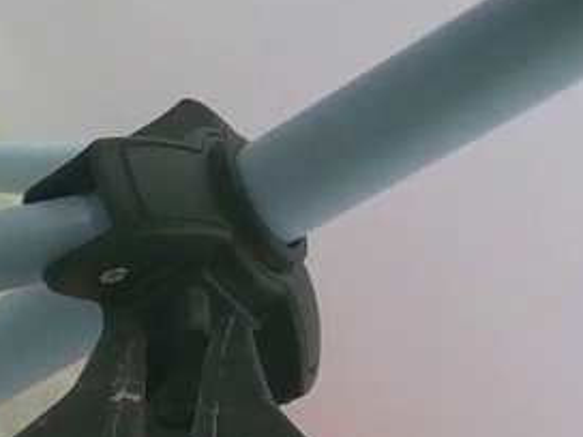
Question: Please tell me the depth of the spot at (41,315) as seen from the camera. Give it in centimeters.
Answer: 16.5 centimeters

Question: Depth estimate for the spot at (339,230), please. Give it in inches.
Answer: 23.9 inches

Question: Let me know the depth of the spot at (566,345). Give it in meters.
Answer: 0.615 meters

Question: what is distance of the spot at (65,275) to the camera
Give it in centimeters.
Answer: 14.4 centimeters

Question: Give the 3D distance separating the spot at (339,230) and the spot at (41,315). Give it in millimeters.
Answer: 450 millimeters

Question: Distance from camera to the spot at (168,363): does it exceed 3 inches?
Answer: yes

